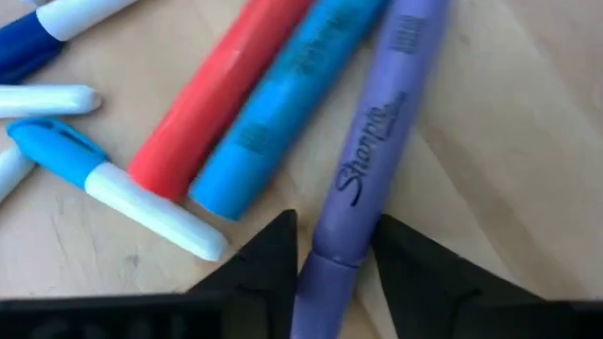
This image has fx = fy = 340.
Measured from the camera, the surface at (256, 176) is 0.10 m away.
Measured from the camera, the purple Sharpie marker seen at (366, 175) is 0.09 m away.
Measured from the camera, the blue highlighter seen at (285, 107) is 0.10 m away.
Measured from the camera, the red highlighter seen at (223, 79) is 0.10 m away.
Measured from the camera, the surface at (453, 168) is 0.10 m away.
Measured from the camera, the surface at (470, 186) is 0.10 m away.
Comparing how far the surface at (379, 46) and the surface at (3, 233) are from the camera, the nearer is the surface at (379, 46).
